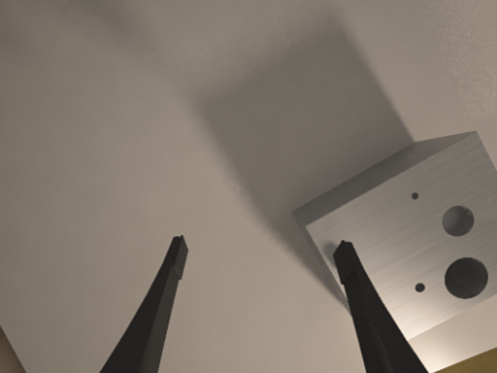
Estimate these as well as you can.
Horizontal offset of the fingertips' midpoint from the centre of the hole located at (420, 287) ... 0.12 m
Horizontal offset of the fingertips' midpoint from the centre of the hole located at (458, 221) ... 0.14 m
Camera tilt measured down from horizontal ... 86°
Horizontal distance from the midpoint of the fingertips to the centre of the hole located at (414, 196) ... 0.11 m
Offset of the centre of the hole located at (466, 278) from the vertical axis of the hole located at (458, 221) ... 0.04 m
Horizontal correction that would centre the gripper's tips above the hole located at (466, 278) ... 0.15 m
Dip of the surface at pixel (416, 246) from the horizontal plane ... 0°
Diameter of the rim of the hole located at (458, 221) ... 0.02 m
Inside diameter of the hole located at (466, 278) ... 0.03 m
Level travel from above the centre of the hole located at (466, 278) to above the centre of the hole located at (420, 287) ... 0.03 m
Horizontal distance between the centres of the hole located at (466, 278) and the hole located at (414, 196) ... 0.07 m
